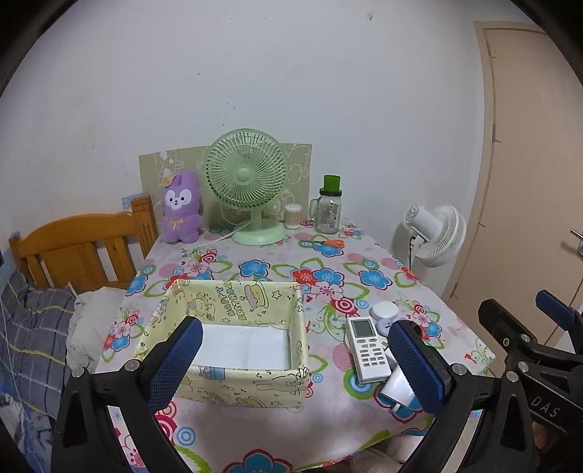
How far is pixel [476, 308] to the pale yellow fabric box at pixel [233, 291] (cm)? Around 147 centimeters.
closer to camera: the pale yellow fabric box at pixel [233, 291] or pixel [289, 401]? Pixel [289, 401].
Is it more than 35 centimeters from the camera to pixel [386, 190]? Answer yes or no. Yes.
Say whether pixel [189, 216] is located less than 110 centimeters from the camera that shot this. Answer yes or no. Yes.
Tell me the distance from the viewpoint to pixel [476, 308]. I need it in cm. Around 104 centimeters.
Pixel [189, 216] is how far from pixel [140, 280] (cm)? Around 25 centimeters.
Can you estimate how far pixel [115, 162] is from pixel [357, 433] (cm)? Around 94 centimeters.
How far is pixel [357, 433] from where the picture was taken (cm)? Around 21 centimeters.
